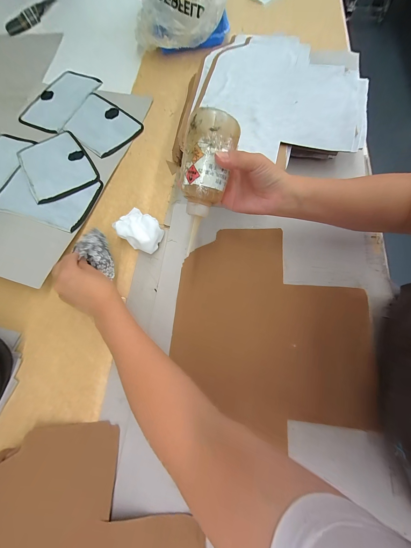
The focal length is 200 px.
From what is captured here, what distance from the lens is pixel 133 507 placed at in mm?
271

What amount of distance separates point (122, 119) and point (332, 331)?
2.235 ft

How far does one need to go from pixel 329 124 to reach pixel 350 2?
1.97 m

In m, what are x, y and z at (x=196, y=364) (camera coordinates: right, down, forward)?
(-0.015, 0.147, 0.324)

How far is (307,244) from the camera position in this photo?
0.38 metres

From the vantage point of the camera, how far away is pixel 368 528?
0.410 ft

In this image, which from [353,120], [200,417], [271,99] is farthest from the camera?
[271,99]

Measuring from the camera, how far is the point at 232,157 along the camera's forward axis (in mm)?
225

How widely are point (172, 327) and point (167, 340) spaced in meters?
0.03

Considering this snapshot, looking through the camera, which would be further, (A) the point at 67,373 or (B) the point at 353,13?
(B) the point at 353,13

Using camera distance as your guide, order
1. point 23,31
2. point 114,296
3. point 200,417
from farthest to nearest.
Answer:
1. point 23,31
2. point 114,296
3. point 200,417

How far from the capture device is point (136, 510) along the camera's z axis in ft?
0.89

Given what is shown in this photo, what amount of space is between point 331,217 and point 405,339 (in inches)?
7.08

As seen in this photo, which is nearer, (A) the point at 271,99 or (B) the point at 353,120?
(B) the point at 353,120

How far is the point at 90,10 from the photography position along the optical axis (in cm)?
67.8

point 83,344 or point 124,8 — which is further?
point 124,8

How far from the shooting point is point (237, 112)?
15.71 inches

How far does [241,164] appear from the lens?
23.2 centimetres

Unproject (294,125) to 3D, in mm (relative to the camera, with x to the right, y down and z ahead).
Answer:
(170, -284, 382)

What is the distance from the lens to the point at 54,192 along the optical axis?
1.396 ft

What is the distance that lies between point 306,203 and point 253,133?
0.21 meters

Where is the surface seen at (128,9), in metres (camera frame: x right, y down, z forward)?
(-0.245, -0.840, 0.633)

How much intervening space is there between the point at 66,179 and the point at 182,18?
478mm
